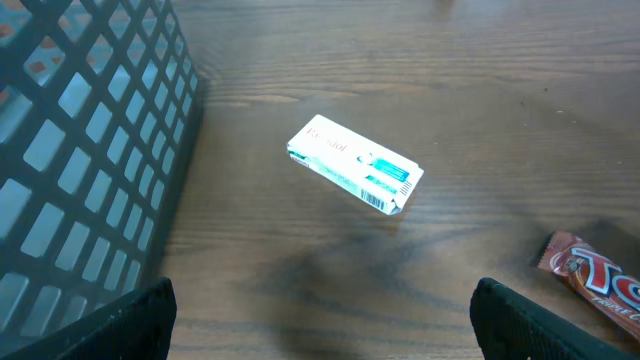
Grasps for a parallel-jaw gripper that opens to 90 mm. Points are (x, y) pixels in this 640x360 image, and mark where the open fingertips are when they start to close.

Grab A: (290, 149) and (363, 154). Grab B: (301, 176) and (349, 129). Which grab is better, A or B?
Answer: B

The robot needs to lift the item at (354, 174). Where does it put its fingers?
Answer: [[333, 199], [353, 128]]

